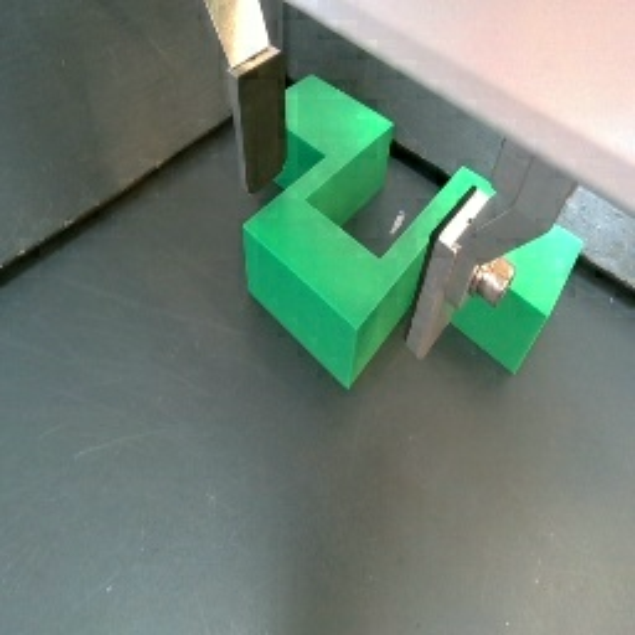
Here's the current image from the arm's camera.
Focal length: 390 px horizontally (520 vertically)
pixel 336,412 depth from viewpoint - 15.6 cm
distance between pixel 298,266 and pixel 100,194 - 11.9 cm
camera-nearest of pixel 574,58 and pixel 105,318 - Pixel 574,58
